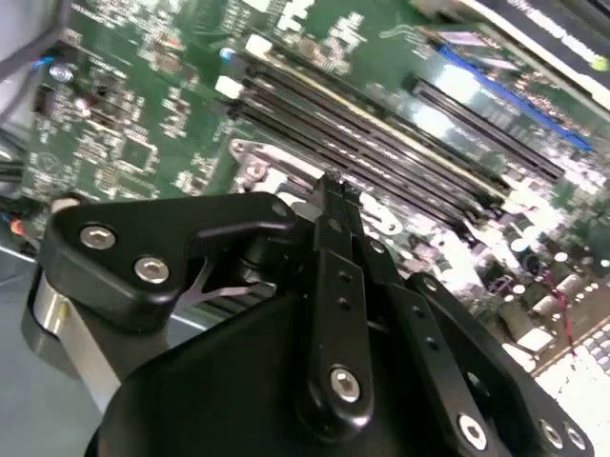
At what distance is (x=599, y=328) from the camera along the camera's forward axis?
199 mm

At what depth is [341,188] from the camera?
0.154 metres

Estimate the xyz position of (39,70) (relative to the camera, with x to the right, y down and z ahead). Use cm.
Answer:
(-12.3, -7.3, 17.4)

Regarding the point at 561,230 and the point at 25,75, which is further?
the point at 561,230

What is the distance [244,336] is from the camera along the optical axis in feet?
0.236

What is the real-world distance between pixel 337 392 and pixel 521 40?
10.4 centimetres

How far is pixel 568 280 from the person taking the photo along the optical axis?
0.211m

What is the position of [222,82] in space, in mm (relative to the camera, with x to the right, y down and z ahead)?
(-34, -61, 159)

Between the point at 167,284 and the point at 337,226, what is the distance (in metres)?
0.062

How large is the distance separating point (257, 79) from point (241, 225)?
97 mm

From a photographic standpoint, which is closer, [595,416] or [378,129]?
[378,129]

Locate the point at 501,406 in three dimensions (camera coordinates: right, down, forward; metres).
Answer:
(0.045, 0.041, 0.086)

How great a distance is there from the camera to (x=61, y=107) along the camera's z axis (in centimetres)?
18.3

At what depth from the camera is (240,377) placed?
64 millimetres

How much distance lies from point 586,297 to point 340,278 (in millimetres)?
195

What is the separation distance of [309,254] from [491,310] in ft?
0.617

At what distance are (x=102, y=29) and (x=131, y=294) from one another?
152 mm

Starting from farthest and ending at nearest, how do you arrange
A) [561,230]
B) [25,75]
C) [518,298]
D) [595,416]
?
[595,416] → [518,298] → [561,230] → [25,75]

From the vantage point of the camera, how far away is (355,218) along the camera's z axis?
5.43 inches

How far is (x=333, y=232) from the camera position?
11.4 cm

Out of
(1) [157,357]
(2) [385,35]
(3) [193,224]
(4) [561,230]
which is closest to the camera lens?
(1) [157,357]

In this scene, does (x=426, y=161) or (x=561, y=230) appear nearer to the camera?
(x=426, y=161)

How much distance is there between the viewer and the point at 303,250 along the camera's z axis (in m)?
0.111
